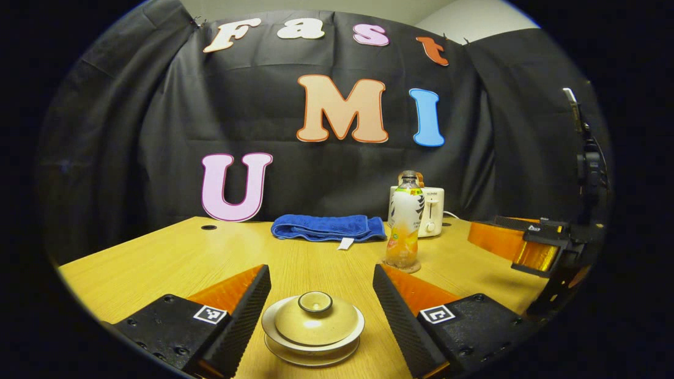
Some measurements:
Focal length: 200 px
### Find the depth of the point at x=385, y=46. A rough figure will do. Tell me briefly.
From the lens, the point at x=385, y=46 is about 75 cm away.

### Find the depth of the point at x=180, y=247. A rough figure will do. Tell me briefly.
From the lens, the point at x=180, y=247 is about 34 cm away.

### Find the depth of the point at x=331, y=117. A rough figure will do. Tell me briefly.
From the lens, the point at x=331, y=117 is about 72 cm away.

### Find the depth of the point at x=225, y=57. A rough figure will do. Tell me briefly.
From the lens, the point at x=225, y=57 is about 65 cm away.

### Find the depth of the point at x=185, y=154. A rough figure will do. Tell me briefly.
From the lens, the point at x=185, y=154 is about 67 cm away.

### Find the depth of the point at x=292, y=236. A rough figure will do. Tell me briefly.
From the lens, the point at x=292, y=236 is about 53 cm away.

